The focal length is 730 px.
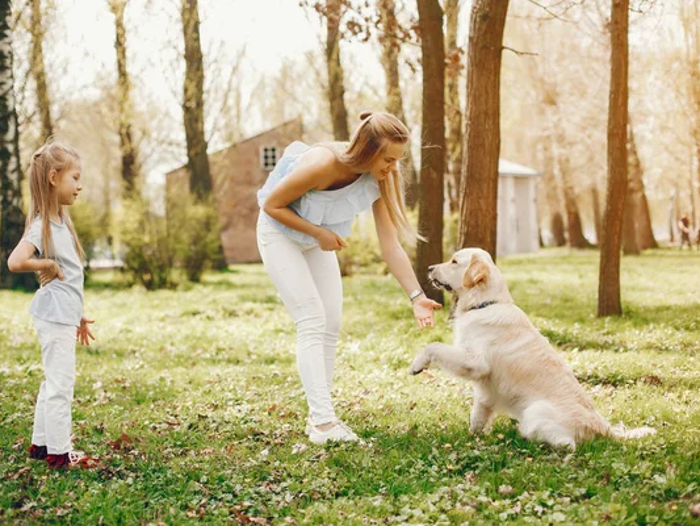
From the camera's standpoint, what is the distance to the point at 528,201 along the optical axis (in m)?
39.2

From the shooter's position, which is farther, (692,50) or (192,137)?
(192,137)

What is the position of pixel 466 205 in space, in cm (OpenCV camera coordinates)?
(156, -76, 983)

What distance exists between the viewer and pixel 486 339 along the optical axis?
16.8ft

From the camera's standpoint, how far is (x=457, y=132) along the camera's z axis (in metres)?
22.5

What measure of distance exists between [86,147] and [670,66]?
35213mm

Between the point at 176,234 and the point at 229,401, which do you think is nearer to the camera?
the point at 229,401

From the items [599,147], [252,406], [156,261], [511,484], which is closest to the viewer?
[511,484]

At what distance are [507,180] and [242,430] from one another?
34087mm

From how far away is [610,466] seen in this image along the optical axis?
4341 millimetres

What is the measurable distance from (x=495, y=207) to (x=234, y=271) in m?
19.7

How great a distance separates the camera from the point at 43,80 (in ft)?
69.5

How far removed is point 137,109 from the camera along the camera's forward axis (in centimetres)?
2351

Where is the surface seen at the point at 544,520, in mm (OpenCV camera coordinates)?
(974, 1287, 3683)

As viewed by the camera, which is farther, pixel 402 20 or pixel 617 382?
pixel 402 20

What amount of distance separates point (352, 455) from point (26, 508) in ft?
6.42

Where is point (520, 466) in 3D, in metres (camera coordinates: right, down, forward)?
(1.05, 1.25, 4.51)

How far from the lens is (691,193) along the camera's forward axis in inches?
1455

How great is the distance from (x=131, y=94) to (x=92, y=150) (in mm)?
25876

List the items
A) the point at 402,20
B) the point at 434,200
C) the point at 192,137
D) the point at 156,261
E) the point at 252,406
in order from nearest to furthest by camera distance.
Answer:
the point at 252,406 → the point at 434,200 → the point at 402,20 → the point at 156,261 → the point at 192,137

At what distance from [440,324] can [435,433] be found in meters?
5.40

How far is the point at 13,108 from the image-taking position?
56.2 ft

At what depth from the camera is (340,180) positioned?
515 cm
